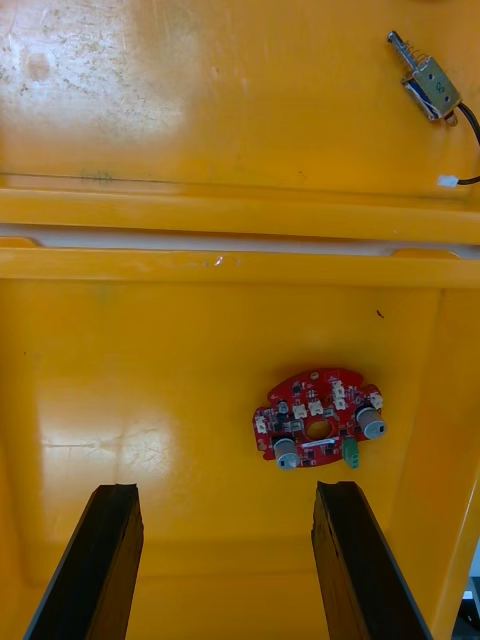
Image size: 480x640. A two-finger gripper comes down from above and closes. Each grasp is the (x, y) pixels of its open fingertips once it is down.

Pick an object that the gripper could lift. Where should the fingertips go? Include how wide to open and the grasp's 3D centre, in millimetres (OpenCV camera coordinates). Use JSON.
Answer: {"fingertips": [[388, 101], [439, 50]], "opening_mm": 36, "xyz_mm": [102, -131, 217]}

